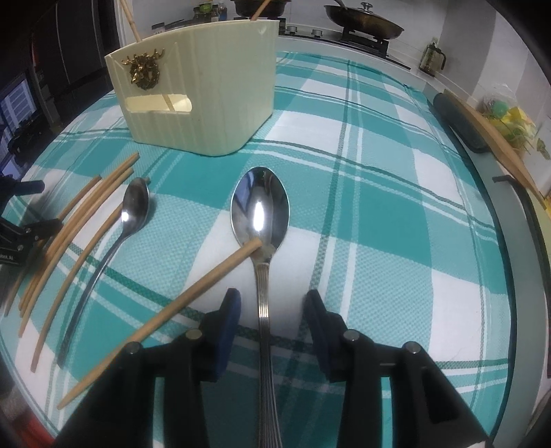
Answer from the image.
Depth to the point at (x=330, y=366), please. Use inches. I'd estimate 2.6 inches.
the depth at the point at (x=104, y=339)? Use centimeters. Approximately 9.9 centimeters.
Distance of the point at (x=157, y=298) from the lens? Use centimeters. Somewhere near 11.9 centimeters.
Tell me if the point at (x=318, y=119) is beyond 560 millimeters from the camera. No.
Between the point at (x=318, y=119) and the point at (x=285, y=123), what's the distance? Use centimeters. Roughly 4.6 centimeters in a straight line.
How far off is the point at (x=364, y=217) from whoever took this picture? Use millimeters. The camera is 159 millimeters from the point at (x=364, y=217).
